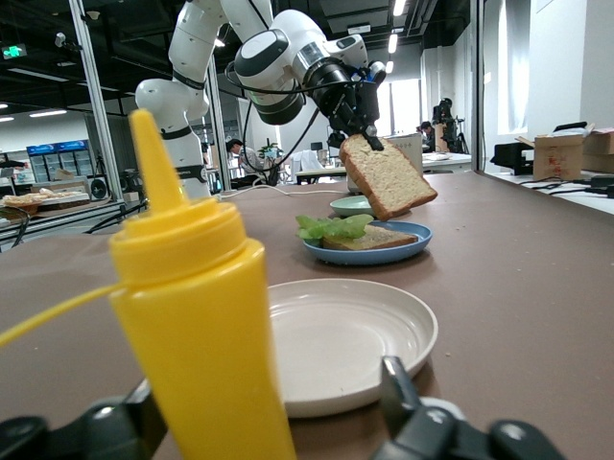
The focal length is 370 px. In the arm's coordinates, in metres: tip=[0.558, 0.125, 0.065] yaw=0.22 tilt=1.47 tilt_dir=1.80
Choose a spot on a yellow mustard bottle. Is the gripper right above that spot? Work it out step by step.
Yellow mustard bottle: at (190, 302)
Going straight down, the gripper lands at: (294, 437)
Offset right in the picture ≈ -0.020 m
Offset up in the picture ≈ -0.043 m, after correcting for the viewing angle (in raw pixels, the point is above the landing spot)
Picture right, in the arm's axes = (cos(yaw), sin(yaw)) = (cos(0.22), sin(0.22)) = (0.976, 0.218)
Picture up, in the arm's axes = (-sin(yaw), cos(yaw)) = (-0.218, 0.976)
Move = offset right × picture right + offset up × picture up = -0.020 × (0.976, 0.218) + (-0.043) × (-0.218, 0.976) = (-0.010, -0.046) m
New position = tip + move = (0.558, 0.125) + (-0.010, -0.046) = (0.548, 0.079) m
Length of the move = √((-0.010)² + (-0.046)²) = 0.047 m
Lined up (within 0.02 m)? 0.047 ≥ 0.02, so no
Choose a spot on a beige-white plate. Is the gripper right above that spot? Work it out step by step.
Beige-white plate: at (336, 326)
Going straight down, the gripper lands at: (294, 437)
Offset right in the picture ≈ 0.030 m
Offset up in the picture ≈ 0.156 m
Picture right, in the arm's axes = (cos(yaw), sin(yaw)) = (cos(0.22), sin(0.22)) = (0.976, 0.218)
Picture up, in the arm's axes = (-sin(yaw), cos(yaw)) = (-0.218, 0.976)
Move = offset right × picture right + offset up × picture up = 0.030 × (0.976, 0.218) + 0.156 × (-0.218, 0.976) = (-0.005, 0.159) m
New position = tip + move = (0.558, 0.125) + (-0.005, 0.159) = (0.553, 0.284) m
Length of the move = √((-0.005)² + 0.159²) = 0.159 m
Lined up (within 0.02 m)? 0.159 ≥ 0.02, so no
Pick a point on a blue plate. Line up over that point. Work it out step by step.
Blue plate: at (389, 254)
Going straight down, the gripper lands at: (294, 437)
Offset right in the picture ≈ 0.115 m
Offset up in the picture ≈ 0.323 m
Picture right, in the arm's axes = (cos(yaw), sin(yaw)) = (cos(0.22), sin(0.22)) = (0.976, 0.218)
Picture up, in the arm's axes = (-sin(yaw), cos(yaw)) = (-0.218, 0.976)
Move = offset right × picture right + offset up × picture up = 0.115 × (0.976, 0.218) + 0.323 × (-0.218, 0.976) = (0.042, 0.340) m
New position = tip + move = (0.558, 0.125) + (0.042, 0.340) = (0.600, 0.465) m
Length of the move = √(0.042² + 0.340²) = 0.343 m
Lined up before moving (within 0.02 m)? 0.343 ≥ 0.02, so no
